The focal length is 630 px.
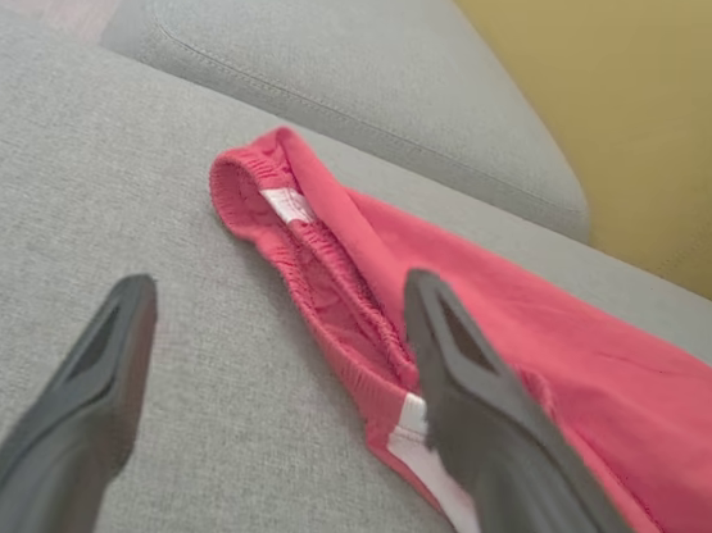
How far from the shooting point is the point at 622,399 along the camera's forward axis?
0.817ft

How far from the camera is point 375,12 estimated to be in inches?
30.09

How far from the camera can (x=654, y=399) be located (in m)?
0.29

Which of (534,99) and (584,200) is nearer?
(584,200)

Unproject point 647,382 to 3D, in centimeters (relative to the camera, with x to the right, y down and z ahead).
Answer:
(12.7, 5.1, 29.3)

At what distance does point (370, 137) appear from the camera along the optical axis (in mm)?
603

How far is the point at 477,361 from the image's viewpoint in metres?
0.09

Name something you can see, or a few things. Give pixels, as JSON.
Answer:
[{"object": "garment", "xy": [584, 365]}]

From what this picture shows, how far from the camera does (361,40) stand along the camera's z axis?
670 mm

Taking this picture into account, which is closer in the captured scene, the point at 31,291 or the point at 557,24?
the point at 31,291

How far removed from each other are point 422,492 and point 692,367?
0.498ft

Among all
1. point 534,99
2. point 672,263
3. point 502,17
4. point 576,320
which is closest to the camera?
point 576,320

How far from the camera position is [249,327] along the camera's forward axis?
9.79 inches

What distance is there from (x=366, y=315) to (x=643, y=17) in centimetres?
77.7

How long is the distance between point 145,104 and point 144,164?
0.07 metres

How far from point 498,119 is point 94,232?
0.56 m

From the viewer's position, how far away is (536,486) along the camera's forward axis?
7.3 centimetres

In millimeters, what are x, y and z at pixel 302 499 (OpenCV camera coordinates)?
(-18, 77, 209)
